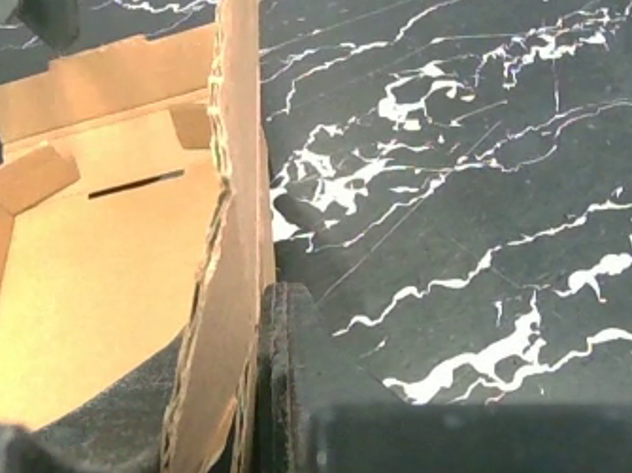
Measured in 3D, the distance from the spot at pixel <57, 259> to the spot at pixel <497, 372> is 7.6 inches.
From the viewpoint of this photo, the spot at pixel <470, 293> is 12.2 inches away.
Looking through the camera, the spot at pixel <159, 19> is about 16.1 inches away.
